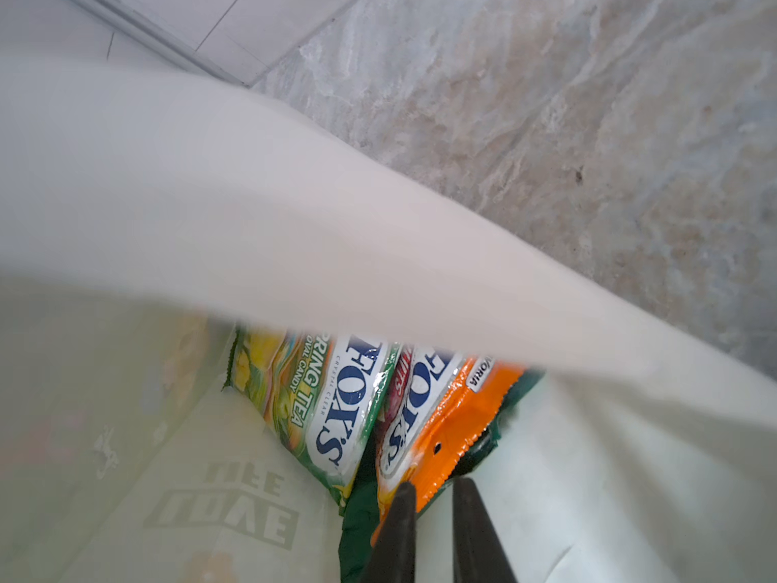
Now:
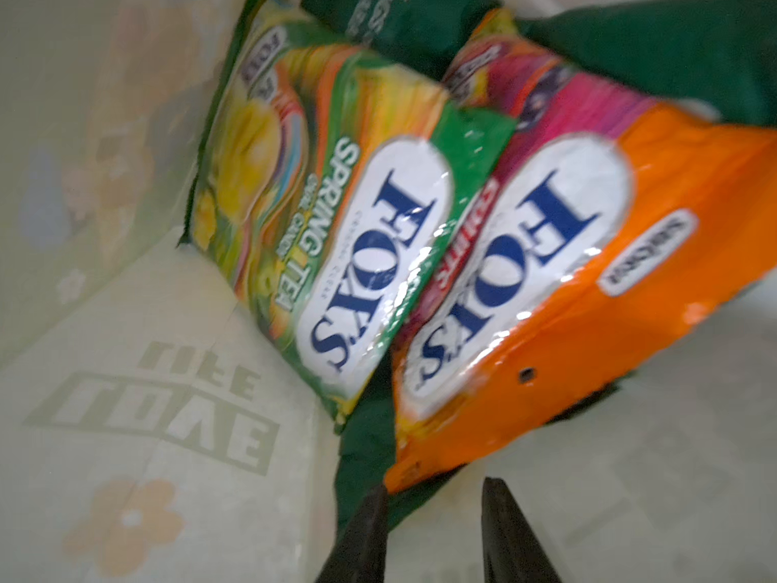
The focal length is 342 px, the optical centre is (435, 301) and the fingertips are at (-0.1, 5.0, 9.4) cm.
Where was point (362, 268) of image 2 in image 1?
[344, 391]
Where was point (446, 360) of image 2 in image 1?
[400, 445]
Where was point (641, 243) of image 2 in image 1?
[481, 361]
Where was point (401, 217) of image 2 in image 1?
[363, 356]
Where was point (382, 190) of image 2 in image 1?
[350, 341]
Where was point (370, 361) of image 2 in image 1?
[357, 454]
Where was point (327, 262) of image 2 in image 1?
[322, 390]
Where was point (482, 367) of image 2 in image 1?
[418, 445]
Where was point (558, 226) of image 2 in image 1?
[441, 356]
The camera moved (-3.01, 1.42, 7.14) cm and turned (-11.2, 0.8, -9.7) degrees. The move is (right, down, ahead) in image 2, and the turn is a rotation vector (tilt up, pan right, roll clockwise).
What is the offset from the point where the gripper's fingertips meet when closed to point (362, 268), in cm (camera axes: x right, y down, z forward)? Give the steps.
Same point in image 1: (344, 391)
Lens distortion: small, but non-square pixels can throw off triangulation
Depth ≈ 12.4 cm
Right of the camera = (x - centre x) · depth / focal length = (362 - 435) · 12.4 / 342 = -2.6 cm
Down from the camera = (y - centre y) · depth / focal length = (268 - 301) · 12.4 / 342 = -1.2 cm
From the fingertips = (right, down, depth) - fingertips = (-2.6, -1.2, 12.4) - (-0.1, 5.0, 9.4) = (-2.5, -6.2, 3.0) cm
Between the fingers? no
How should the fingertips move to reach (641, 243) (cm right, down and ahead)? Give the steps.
Same point in image 1: (481, 361)
Lens distortion: small
Without the rotation = (481, 361) rotated by (11.2, -0.8, 9.7) degrees = (470, 300)
Shift in x = 470 - 641 = -171 px
Pixels from centre = 470 - 435 = 35 px
Depth = (focal length · move right - pixels from centre · move ahead) / shift = (342 · (-3.01) - 35 · 7.14) / (-171) = (-1029.42 - 249.9) / (-171) = -1279.32 / (-171) = 7.5 cm
Right of the camera = (x - centre x) · depth / focal length = (641 - 435) · 7.5 / 342 = 4.5 cm
Down from the camera = (y - centre y) · depth / focal length = (243 - 301) · 7.5 / 342 = -1.3 cm
From the fingertips = (right, down, depth) - fingertips = (4.5, -1.3, 7.5) - (-0.1, 5.0, 9.4) = (4.6, -6.3, -1.9) cm
Between the fingers? no
